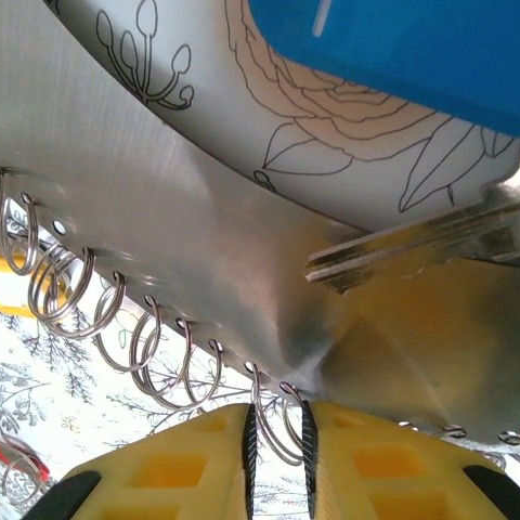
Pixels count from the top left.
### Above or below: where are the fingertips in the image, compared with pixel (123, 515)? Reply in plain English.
In the image, the fingertips are above pixel (123, 515).

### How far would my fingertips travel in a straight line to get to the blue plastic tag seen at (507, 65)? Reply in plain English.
Straight-line range from the fingertips to the blue plastic tag seen at (507, 65): 0.078 meters.

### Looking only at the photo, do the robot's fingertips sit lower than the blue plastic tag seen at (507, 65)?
Yes.

